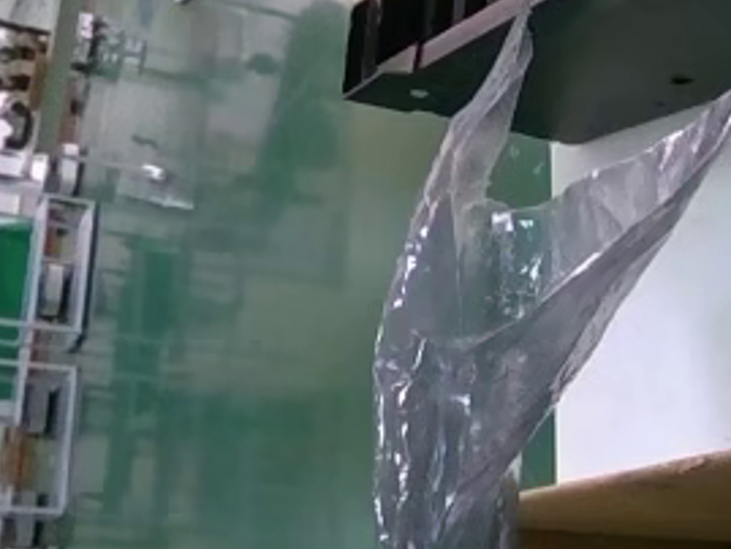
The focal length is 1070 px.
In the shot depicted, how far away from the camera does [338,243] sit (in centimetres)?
328.3

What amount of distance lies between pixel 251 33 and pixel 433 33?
406.1cm

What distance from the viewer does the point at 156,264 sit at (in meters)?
5.47

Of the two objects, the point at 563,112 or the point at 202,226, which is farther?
the point at 202,226

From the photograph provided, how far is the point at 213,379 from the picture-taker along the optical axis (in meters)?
4.27

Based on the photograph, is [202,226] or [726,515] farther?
[202,226]

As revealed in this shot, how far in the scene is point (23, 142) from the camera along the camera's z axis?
5.07 m

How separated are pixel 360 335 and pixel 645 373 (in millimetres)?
2429

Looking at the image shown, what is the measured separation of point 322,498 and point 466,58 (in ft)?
8.67

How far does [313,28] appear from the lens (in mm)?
3809

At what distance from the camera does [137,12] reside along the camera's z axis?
678.8cm

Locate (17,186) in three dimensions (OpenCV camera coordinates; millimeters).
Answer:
(-2236, -567, 6797)

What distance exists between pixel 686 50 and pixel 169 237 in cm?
493.3

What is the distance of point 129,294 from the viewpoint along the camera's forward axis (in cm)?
588.1

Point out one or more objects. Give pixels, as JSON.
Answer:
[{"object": "packaging", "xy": [506, 270]}]

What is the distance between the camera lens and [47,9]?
4.76 meters

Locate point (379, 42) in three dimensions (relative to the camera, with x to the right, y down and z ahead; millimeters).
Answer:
(8, -135, 625)
